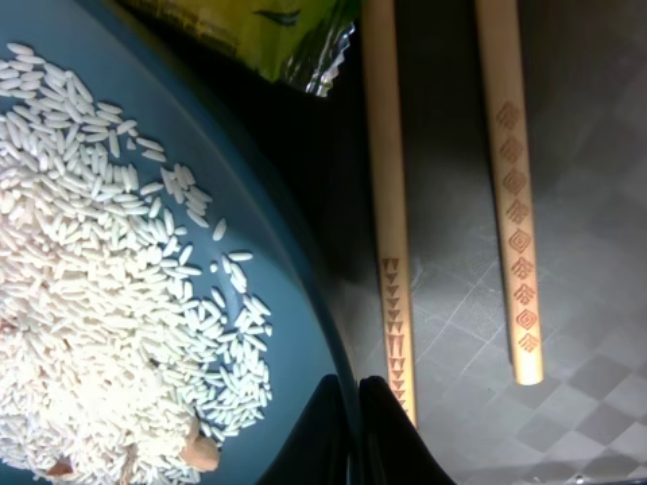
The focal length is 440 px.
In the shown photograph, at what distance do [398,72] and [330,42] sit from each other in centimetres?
1.6

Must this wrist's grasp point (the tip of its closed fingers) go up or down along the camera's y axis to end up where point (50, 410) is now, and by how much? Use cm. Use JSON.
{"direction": "down", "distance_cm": 1.8}

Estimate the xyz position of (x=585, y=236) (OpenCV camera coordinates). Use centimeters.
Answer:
(6.1, -0.1, 9.7)

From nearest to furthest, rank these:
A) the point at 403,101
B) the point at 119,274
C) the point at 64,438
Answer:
the point at 403,101 → the point at 119,274 → the point at 64,438

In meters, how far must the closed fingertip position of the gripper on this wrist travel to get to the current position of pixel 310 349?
0.020

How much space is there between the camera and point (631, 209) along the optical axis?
93 mm

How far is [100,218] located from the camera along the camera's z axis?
113 millimetres

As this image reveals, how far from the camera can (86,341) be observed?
12.7 cm

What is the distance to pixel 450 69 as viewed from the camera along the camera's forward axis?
90 millimetres

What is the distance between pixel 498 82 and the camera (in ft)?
0.290

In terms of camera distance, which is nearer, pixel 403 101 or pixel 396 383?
pixel 403 101

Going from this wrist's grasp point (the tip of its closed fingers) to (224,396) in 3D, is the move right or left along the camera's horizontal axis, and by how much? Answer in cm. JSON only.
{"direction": "left", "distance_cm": 3.2}

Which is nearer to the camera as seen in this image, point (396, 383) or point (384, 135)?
point (384, 135)

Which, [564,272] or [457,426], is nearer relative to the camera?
[564,272]

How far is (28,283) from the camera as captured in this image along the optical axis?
12.5cm

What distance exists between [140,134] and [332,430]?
78mm

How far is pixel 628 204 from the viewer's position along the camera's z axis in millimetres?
93

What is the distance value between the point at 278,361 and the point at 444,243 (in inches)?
2.09

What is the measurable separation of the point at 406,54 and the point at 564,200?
48 mm

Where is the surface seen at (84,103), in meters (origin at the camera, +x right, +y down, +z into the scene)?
(-0.055, -0.032, 0.103)

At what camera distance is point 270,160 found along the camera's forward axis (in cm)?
10.4

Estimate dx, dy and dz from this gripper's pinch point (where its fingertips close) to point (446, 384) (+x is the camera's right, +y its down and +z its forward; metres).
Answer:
(0.030, 0.006, 0.026)

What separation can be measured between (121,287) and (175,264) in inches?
0.69

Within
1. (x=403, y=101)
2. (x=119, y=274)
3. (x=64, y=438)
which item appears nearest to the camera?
(x=403, y=101)

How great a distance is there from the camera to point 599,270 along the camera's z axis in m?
0.100

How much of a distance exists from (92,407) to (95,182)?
7.2 centimetres

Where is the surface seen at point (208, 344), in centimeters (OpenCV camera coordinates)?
(-3.1, 2.8, 12.1)
